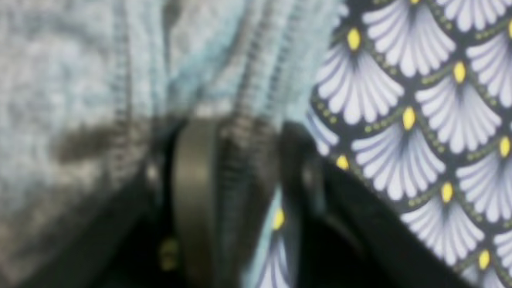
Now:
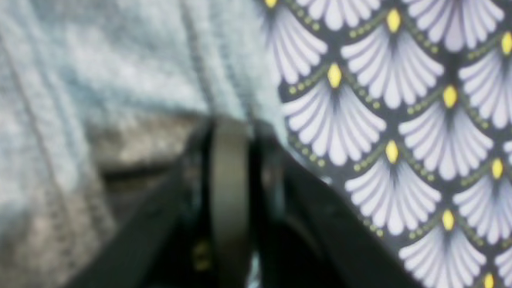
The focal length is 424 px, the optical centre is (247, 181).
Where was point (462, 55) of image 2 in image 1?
out of view
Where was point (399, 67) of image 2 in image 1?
out of view
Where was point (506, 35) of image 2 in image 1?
out of view
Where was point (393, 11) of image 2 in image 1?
out of view
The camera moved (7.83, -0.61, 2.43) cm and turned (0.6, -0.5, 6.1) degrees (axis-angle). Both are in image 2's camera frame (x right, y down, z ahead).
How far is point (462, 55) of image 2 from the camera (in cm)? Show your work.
Match in image 1: out of view, so can't triangulate
Estimated depth ≈ 13.0 cm
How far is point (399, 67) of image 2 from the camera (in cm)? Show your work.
Match in image 1: out of view, so can't triangulate
Estimated depth ≈ 12.6 cm
